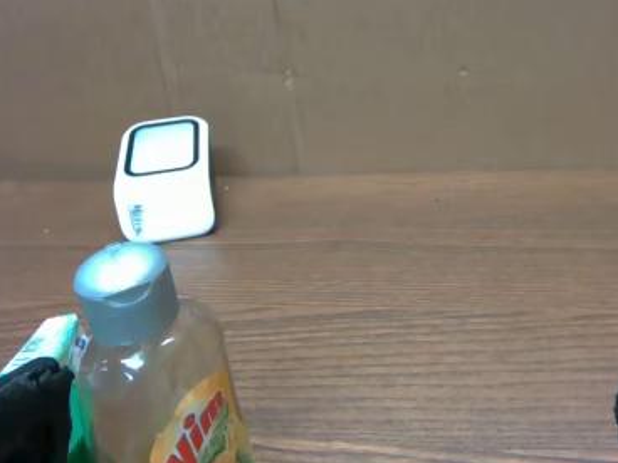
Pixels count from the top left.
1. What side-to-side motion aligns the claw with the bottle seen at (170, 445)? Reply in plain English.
Roughly 6.8 cm to the left for the bottle.
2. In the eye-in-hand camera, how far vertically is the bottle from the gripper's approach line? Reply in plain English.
You need 9.5 cm down.
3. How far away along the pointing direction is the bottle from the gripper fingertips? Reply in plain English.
6.7 cm in the pointing direction.
